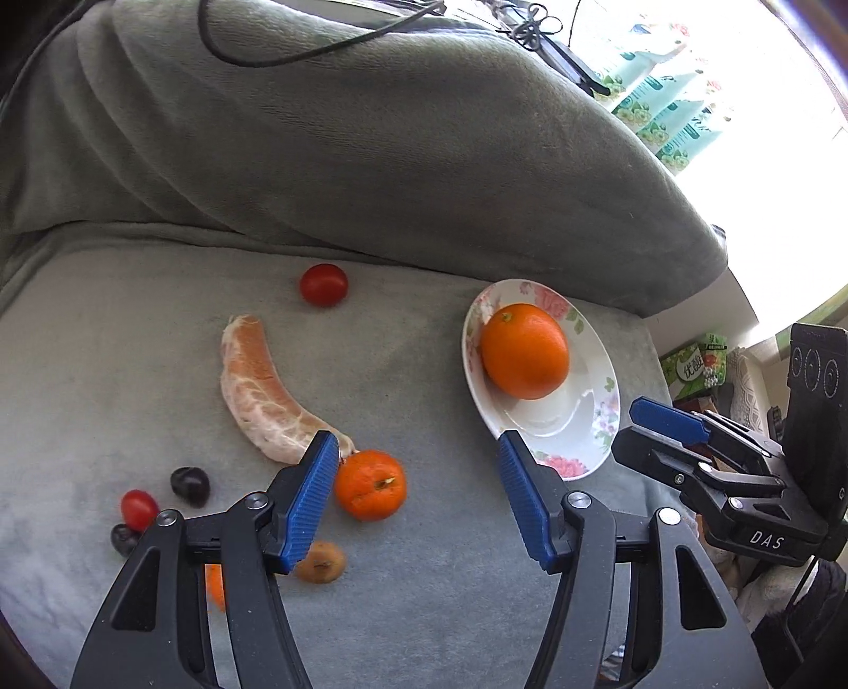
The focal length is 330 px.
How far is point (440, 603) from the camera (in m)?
0.17
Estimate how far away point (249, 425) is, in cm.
15.7
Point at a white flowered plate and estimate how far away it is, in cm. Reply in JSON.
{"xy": [570, 429], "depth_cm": 26.2}
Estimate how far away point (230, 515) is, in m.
0.07
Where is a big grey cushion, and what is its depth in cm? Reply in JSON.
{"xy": [481, 606], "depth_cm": 17.2}
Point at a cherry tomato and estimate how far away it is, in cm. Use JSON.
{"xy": [322, 283], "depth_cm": 20.9}
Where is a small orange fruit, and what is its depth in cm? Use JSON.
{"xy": [522, 343], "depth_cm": 20.6}
